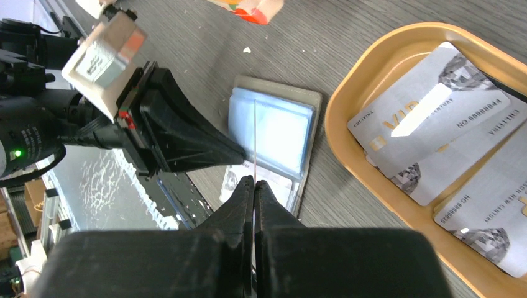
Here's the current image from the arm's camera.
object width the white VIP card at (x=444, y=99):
5.3 cm
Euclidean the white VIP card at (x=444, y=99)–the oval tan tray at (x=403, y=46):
4.4 cm
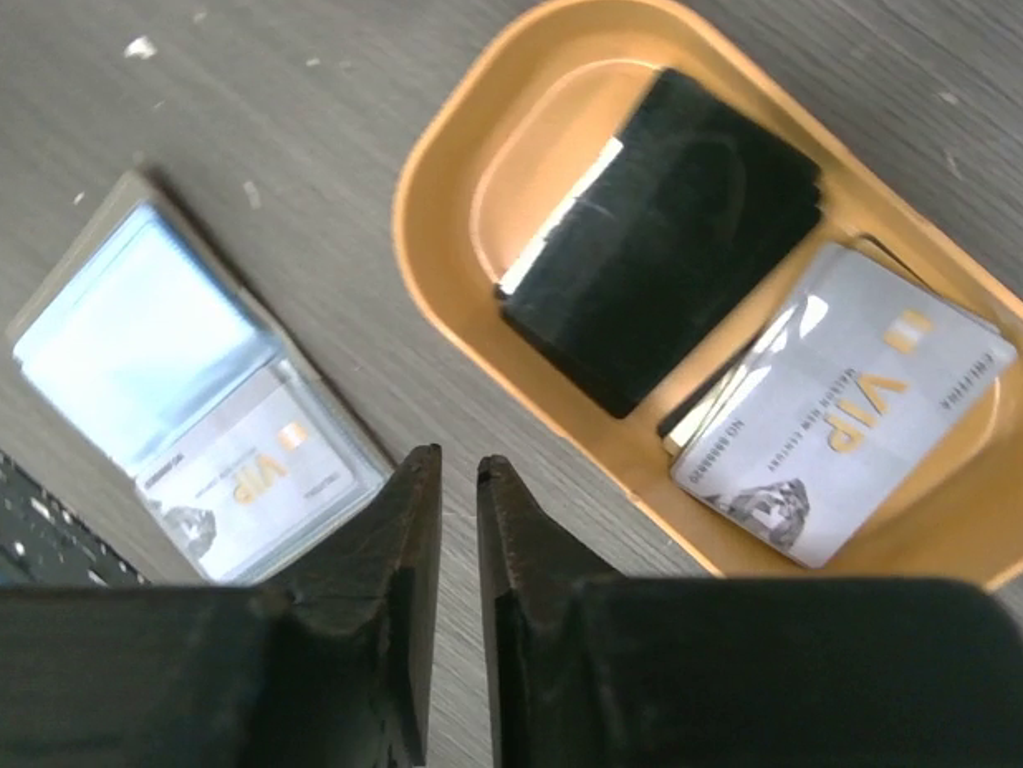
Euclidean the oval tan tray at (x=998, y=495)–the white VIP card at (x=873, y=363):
5.2 cm
